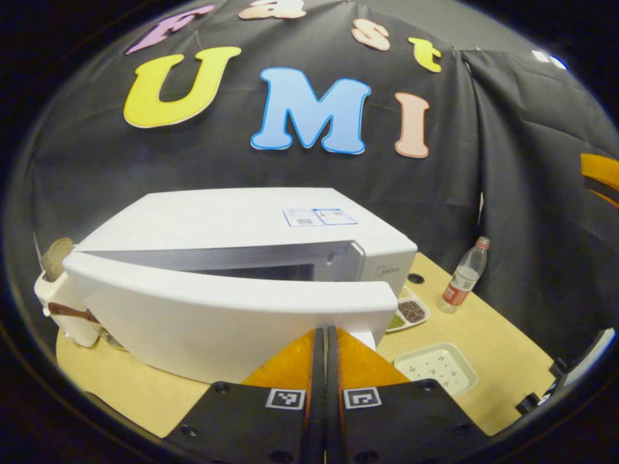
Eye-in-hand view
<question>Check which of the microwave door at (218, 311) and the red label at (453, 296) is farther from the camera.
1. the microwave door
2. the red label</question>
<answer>2</answer>
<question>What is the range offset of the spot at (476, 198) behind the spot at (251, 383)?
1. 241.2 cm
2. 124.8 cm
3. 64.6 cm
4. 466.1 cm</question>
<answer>3</answer>
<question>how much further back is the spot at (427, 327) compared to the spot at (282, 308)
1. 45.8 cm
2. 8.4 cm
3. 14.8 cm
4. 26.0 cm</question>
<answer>4</answer>
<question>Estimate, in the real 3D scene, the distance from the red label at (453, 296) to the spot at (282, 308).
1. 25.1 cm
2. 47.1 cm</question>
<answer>2</answer>
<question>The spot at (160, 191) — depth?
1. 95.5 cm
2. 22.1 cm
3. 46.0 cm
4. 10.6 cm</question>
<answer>3</answer>
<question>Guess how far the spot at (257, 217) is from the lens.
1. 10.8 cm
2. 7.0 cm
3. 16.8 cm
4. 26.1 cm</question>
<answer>4</answer>
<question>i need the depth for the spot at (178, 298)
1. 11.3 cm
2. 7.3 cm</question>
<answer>1</answer>
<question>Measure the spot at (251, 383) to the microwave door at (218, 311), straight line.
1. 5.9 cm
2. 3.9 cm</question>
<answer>1</answer>
